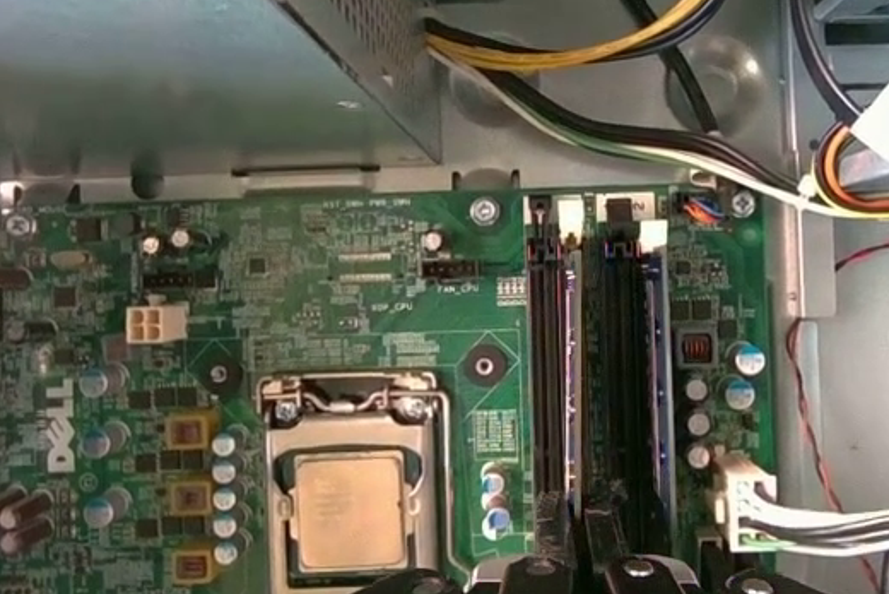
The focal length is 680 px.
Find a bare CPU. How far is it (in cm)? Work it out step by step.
Pixel: (346, 502)
Edges: (349, 452), (349, 572)
Apparent size = 572 − 452 = 120 px
Real size ≈ 3.3 cm
Depth = focal length × real size / apparent size = 680 × 3.3 / 120 = 18.7 cm
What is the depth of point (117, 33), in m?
0.084
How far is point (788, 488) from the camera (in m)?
0.199
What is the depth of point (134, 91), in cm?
11.2
